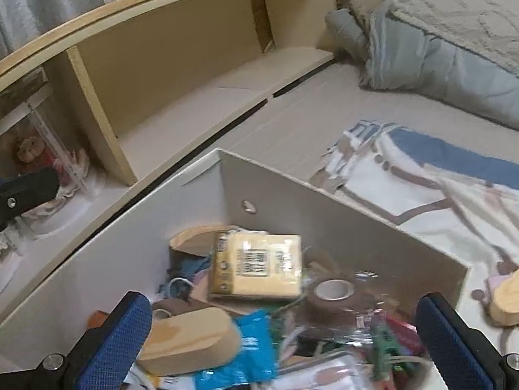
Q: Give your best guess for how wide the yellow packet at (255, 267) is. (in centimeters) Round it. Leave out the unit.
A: 8
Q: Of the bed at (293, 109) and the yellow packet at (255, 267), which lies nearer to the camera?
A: yellow packet
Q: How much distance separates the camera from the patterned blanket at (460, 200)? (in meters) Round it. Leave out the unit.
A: 0.36
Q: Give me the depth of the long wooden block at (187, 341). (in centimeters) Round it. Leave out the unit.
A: 20
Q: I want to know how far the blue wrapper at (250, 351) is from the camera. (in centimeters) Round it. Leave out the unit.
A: 21
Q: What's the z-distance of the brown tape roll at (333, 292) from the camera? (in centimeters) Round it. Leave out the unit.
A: 23
